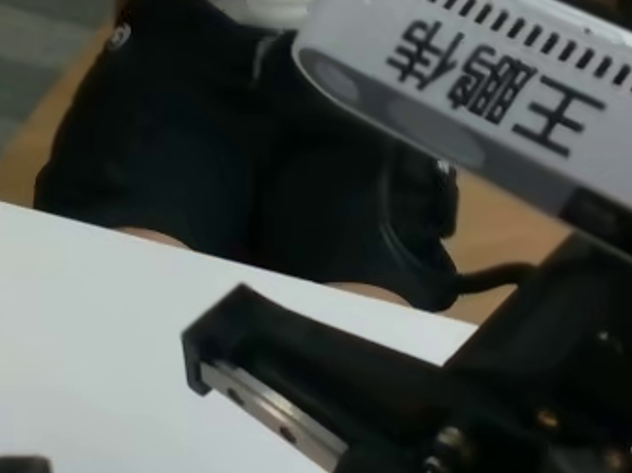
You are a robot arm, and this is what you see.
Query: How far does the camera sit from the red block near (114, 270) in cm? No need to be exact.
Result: There isn't a red block in this view.
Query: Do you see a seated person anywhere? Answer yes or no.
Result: Yes.
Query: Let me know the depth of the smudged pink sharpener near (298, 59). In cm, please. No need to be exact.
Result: I can't see the smudged pink sharpener here.
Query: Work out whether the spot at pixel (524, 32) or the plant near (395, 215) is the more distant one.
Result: I can't answer that: there isn't a plant in the photo.
